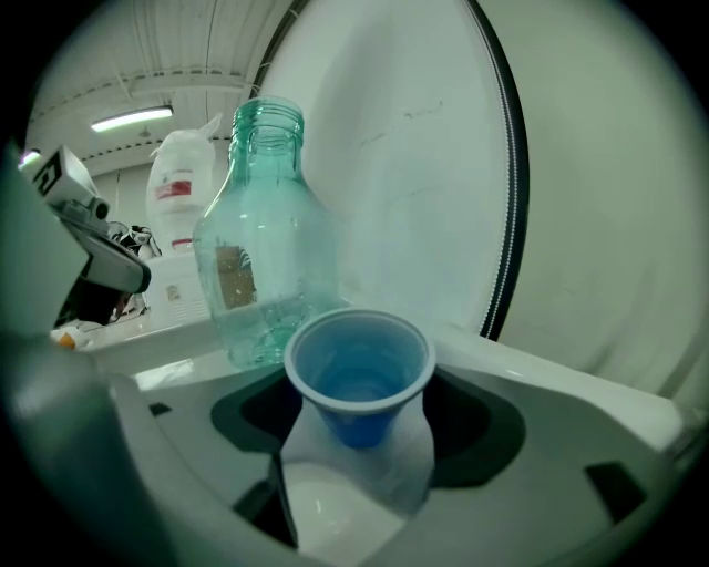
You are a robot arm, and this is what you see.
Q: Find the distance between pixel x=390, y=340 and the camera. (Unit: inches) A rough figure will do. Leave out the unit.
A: 4
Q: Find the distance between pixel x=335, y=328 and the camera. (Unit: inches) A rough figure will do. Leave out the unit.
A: 4
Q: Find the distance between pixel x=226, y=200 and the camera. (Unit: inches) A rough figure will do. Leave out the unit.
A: 4
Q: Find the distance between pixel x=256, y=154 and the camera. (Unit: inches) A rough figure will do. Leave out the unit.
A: 4
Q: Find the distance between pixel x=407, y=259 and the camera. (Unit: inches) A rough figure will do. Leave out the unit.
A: 6
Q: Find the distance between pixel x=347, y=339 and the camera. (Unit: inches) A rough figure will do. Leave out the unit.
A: 4
